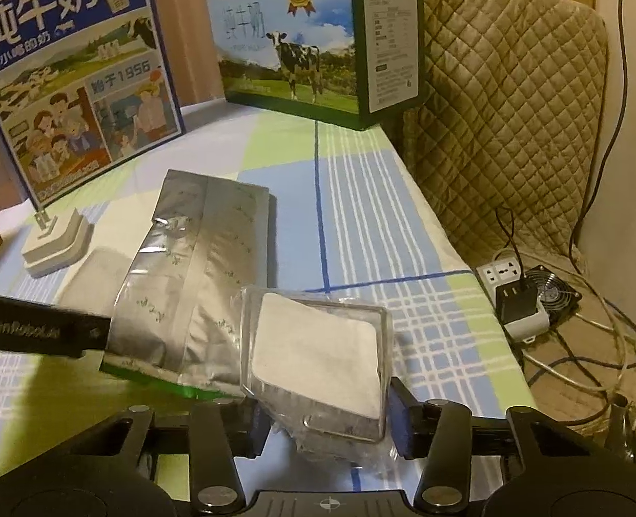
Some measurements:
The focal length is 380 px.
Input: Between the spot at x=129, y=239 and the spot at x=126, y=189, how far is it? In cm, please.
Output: The distance is about 10.7 cm.
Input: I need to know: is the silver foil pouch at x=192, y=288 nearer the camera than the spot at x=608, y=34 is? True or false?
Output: true
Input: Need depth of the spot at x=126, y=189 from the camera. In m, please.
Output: Roughly 0.379 m from the viewpoint.
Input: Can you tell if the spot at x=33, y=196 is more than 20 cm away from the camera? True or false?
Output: true
